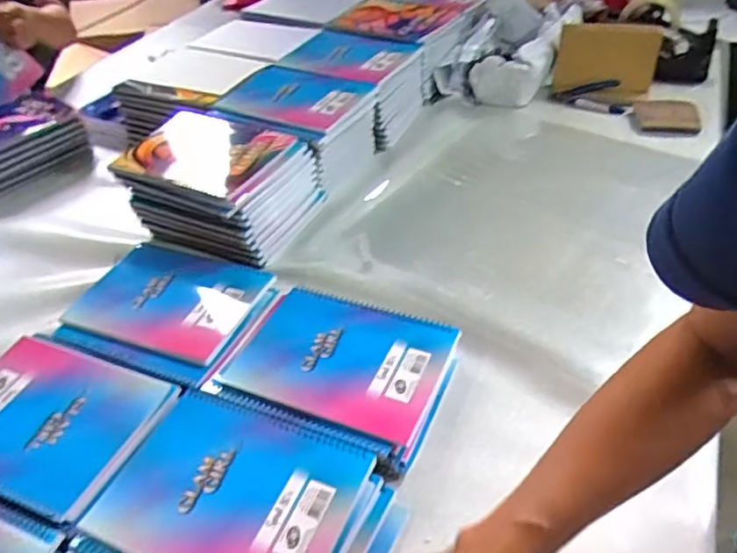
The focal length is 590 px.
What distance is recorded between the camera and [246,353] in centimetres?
60.0

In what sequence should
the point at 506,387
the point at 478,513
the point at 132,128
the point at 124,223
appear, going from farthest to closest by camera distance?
1. the point at 132,128
2. the point at 124,223
3. the point at 506,387
4. the point at 478,513

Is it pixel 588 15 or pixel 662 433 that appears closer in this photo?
pixel 662 433

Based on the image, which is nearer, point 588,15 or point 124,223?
point 124,223

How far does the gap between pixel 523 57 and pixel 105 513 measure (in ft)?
3.077

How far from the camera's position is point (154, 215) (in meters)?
0.781

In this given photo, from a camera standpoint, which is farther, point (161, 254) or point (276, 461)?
point (161, 254)

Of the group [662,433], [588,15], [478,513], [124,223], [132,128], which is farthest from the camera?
[588,15]

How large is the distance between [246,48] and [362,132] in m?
0.452

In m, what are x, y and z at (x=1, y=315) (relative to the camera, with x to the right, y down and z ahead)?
(-0.456, 0.048, 0.730)

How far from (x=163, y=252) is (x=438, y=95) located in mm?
642

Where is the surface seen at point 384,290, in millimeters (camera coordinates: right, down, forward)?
(19, 17, 695)

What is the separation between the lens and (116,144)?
3.413 feet

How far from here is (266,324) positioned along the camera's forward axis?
63.7 cm

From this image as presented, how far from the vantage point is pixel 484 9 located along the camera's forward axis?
1.190m

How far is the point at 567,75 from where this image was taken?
1.063 metres

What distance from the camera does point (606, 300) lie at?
0.678 meters

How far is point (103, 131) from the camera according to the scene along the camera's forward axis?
1039mm

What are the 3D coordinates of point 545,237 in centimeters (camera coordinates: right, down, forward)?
(23.6, -5.2, 78.6)

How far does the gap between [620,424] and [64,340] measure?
0.564 m

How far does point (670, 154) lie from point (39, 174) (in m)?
1.029

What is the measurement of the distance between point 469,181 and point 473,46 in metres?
0.395

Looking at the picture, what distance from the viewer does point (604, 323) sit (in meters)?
0.647
